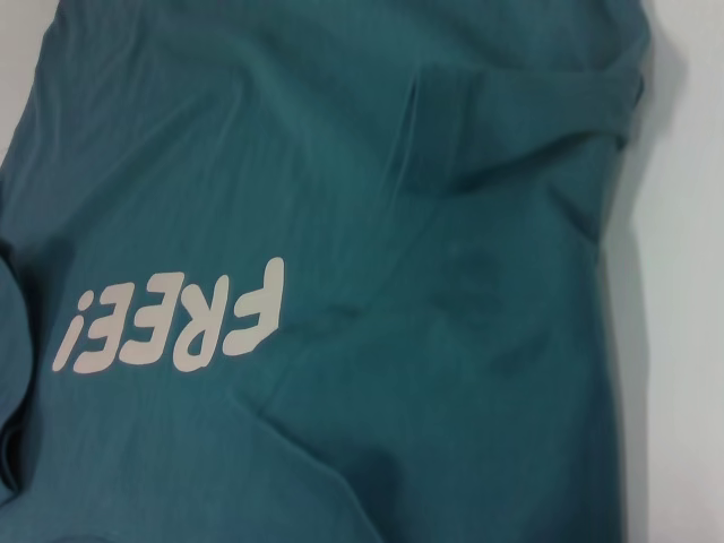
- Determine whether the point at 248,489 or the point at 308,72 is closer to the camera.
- The point at 248,489.
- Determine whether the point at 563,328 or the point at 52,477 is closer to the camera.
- The point at 563,328.
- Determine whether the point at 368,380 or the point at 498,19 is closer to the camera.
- The point at 368,380.
